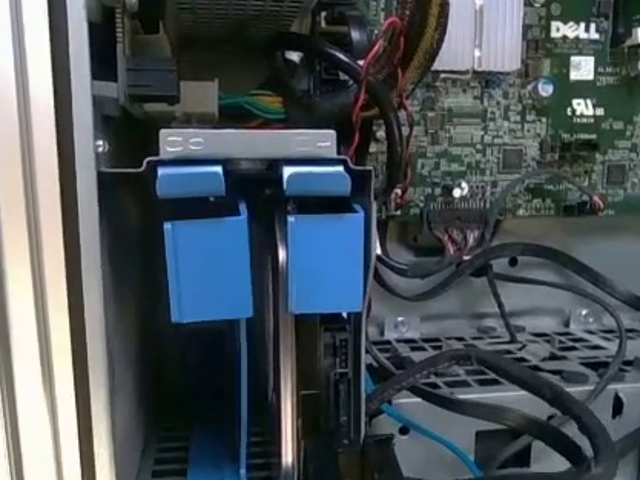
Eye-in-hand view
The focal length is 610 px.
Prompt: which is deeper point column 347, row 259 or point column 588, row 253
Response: point column 588, row 253

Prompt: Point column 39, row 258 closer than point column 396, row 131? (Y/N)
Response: N

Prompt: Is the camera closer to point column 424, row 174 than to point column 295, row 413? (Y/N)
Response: N

